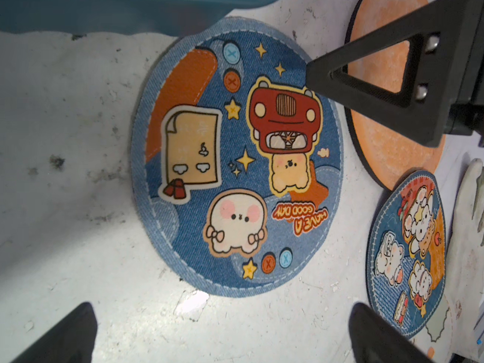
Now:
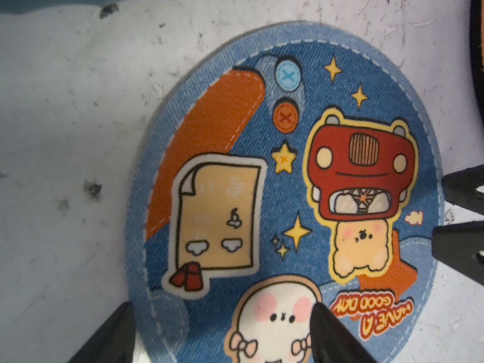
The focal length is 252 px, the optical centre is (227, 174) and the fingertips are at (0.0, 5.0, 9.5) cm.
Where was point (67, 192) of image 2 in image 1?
[36, 162]
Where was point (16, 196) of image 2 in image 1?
out of view
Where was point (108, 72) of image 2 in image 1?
[76, 78]
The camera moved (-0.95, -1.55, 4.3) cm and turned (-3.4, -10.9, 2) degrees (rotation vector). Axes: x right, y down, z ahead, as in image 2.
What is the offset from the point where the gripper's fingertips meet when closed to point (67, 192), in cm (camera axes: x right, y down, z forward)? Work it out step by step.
In image 1: (36, 162)
Lens distortion: small
Corrected for the turn = (36, 162) rotated by (3.4, 10.9, -2) degrees = (102, 154)
Disparity in y = 154 − 192 = -38 px
Pixels from centre = 154 − 174 = -20 px
Depth = (focal length × move down − pixels from centre × move ahead) / disparity = (252 × (-1.55) − (-20) × 4.3) / (-38) = (-390.6 − (-86)) / (-38) = -304.6 / (-38) = 8.0 cm
Right of the camera = (x − centre x) × depth / focal length = (67 − 227) × 8.0 / 252 = -5.1 cm
Down from the camera = (y − centre y) × depth / focal length = (192 − 174) × 8.0 / 252 = 0.6 cm
Offset = (right, down, depth) − fingertips = (-5.1, 0.6, 8.0) − (0.0, 5.0, 9.5) = (-5.1, -4.4, -1.5) cm
Between the fingers? no
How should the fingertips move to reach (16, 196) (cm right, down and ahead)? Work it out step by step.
In image 1: out of view, so can't triangulate
Depth ≈ 8.1 cm
Right of the camera = (x − centre x) × depth / focal length = (16 − 227) × 8.1 / 252 = -6.8 cm
Down from the camera = (y − centre y) × depth / focal length = (196 − 174) × 8.1 / 252 = 0.7 cm
Offset = (right, down, depth) − fingertips = (-6.8, 0.7, 8.1) − (0.0, 5.0, 9.5) = (-6.8, -4.3, -1.4) cm
Between the fingers? no
